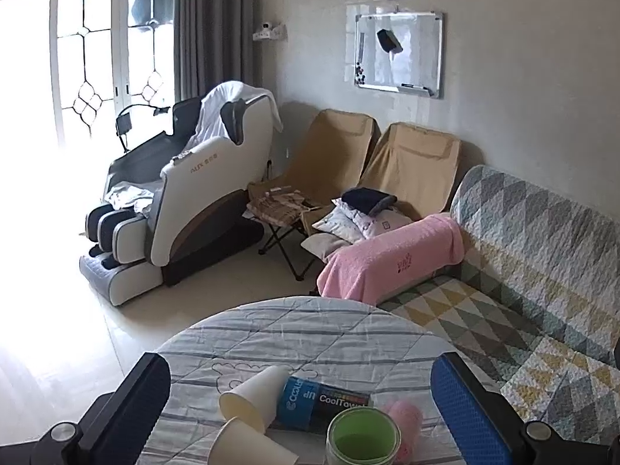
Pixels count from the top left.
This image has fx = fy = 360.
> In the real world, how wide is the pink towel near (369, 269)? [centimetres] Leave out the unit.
19.4
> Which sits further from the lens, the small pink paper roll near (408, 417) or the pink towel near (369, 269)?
pink towel
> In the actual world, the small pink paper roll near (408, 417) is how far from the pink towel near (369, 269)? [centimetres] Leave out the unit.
74.4
